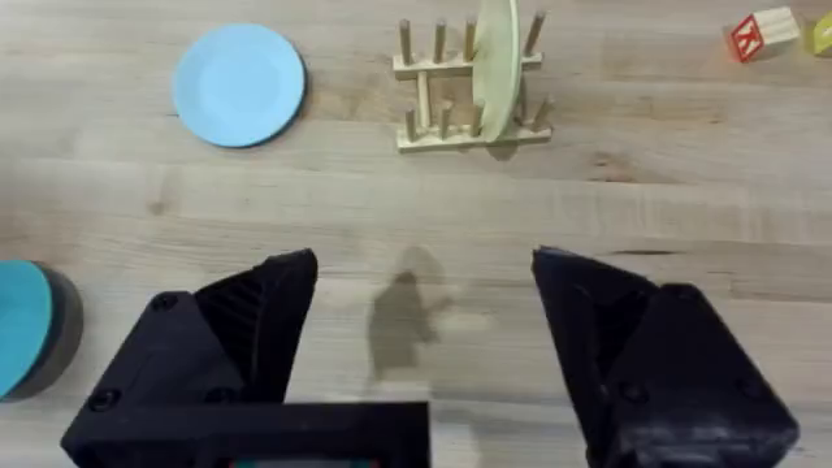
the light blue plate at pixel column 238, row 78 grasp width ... 11.5 centimetres
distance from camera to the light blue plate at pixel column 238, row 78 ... 41.7 centimetres
